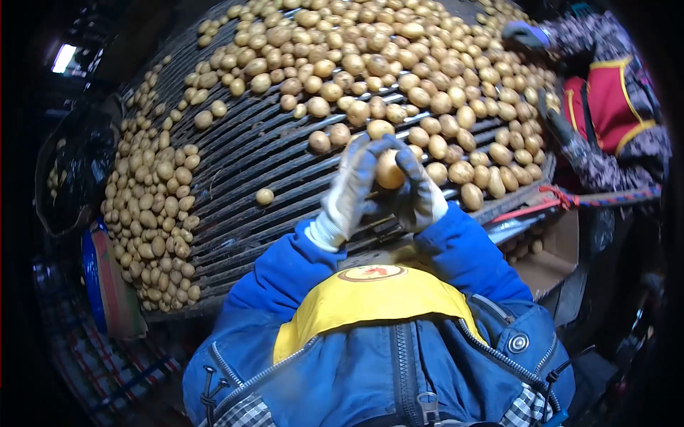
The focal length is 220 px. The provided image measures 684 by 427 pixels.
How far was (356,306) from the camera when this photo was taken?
17.4 cm

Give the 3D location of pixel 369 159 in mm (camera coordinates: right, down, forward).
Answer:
(31, -67, 266)

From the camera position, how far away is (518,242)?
61.4 centimetres

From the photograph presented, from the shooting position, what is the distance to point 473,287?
269 millimetres

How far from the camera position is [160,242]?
472 millimetres

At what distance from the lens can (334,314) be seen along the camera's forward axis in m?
0.167

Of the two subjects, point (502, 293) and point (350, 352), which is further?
point (502, 293)

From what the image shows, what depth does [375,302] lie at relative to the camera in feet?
0.575

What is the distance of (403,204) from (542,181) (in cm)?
42.5

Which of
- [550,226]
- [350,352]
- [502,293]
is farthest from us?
[550,226]

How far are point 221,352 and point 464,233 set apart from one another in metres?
0.337

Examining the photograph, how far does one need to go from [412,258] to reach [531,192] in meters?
0.351

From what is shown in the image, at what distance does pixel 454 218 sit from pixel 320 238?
19.3 cm

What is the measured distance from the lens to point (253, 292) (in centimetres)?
28.7

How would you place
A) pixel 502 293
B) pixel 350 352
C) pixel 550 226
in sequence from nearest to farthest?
pixel 350 352, pixel 502 293, pixel 550 226

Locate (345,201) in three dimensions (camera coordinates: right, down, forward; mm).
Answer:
(1, -15, 263)

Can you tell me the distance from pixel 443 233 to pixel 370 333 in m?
0.191

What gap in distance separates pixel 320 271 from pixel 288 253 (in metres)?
0.049

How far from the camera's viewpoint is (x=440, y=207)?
0.284m

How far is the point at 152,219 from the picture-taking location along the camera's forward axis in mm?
460

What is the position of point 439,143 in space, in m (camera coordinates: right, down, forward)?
(0.197, -0.147, 0.409)
